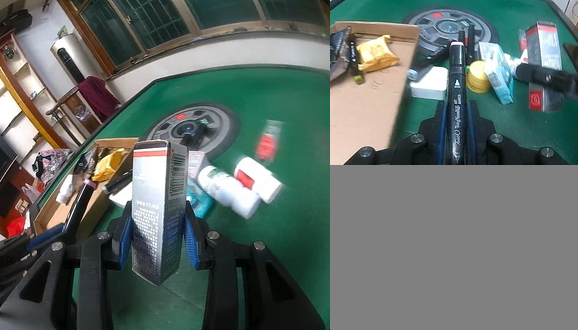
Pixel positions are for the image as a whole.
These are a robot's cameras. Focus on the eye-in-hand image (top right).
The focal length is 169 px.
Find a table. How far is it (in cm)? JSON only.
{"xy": [508, 9], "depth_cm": 52.2}
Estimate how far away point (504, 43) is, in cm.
36.8
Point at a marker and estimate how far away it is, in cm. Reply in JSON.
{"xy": [456, 119], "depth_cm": 10.5}
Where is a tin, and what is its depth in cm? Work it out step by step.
Pixel: (476, 76)
Edges: (472, 62), (480, 93)
Apparent size = sqrt((480 - 472)^2 + (93 - 62)^2) = 32 px
Actual size: about 5.0 cm
Depth = focal length * actual size / apparent size = 169 * 5.0 / 32 = 26.4 cm
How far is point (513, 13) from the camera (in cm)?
50.6
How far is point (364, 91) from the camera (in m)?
0.224
